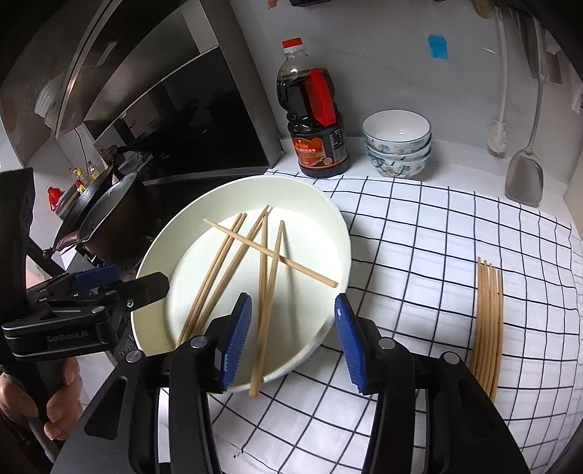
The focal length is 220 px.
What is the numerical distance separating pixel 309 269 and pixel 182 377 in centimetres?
20.9

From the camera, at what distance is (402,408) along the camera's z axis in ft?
0.159

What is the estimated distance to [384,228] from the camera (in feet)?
0.973

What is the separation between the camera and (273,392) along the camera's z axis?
206mm

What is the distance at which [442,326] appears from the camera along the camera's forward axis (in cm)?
19.8

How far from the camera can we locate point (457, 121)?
276 millimetres

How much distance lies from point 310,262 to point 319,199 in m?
0.076

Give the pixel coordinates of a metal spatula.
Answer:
(524, 175)

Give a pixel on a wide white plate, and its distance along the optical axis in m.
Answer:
[339, 226], 0.224 m

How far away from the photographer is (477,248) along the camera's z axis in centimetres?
23.2

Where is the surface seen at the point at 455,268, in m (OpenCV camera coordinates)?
(0.207, 0.025, 0.230)

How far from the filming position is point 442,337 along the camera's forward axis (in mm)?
191

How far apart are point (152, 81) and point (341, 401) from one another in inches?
26.87

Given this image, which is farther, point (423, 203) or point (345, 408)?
point (423, 203)

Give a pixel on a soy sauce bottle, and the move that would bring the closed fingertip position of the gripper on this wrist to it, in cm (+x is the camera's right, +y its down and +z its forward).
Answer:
[315,120], offset (3.6, -24.6, 19.3)

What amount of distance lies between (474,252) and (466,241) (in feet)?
0.068

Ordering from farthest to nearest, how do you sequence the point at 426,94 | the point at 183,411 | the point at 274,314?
the point at 426,94
the point at 274,314
the point at 183,411

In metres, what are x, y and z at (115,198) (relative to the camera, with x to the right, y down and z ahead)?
(-0.408, -0.117, 0.387)

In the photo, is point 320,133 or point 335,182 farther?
point 335,182

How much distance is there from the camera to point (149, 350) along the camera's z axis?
0.199 m
